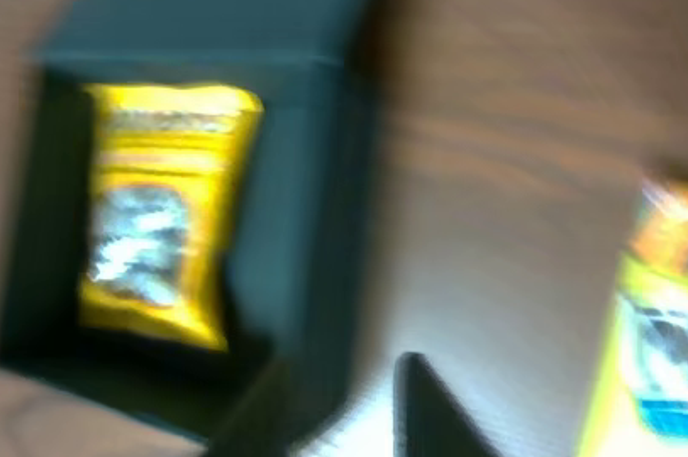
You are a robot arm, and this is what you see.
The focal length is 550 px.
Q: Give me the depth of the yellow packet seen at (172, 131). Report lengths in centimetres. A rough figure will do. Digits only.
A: 33
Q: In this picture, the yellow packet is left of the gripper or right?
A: left
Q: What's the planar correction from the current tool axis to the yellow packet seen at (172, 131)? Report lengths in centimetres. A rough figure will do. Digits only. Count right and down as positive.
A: (-10, 3)
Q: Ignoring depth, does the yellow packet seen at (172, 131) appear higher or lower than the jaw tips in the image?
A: higher
